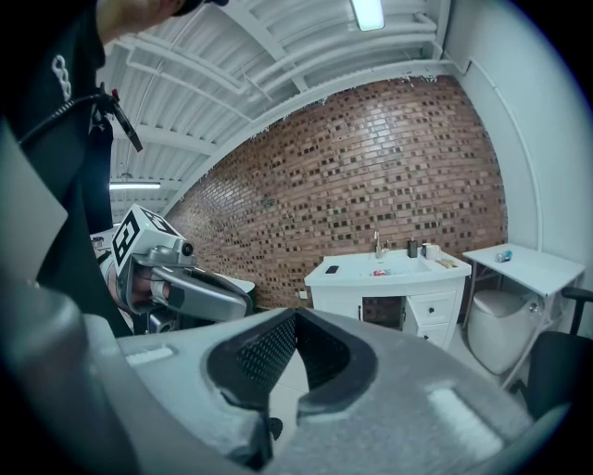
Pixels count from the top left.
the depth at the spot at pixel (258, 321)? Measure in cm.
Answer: 8.7cm
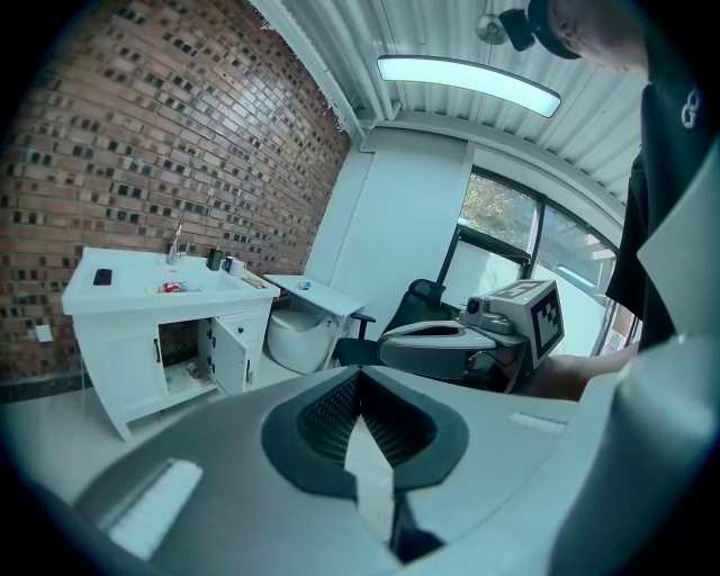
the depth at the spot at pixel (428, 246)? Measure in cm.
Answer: 150.3cm
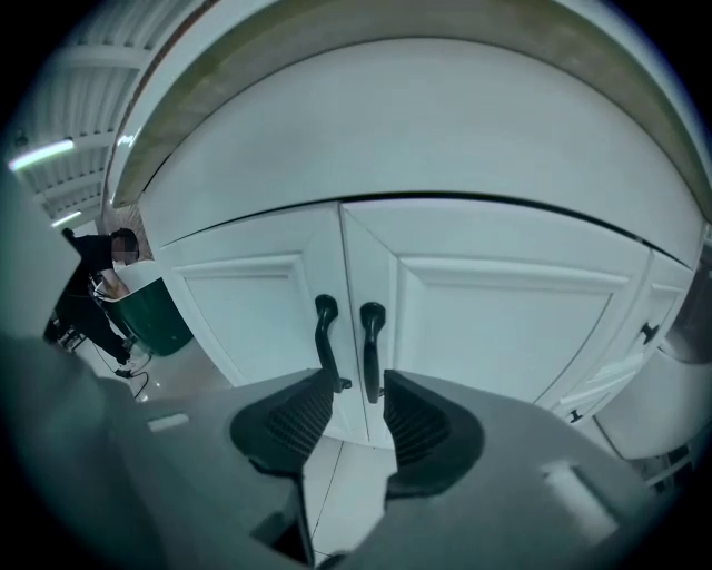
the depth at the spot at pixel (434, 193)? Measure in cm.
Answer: 7.6cm
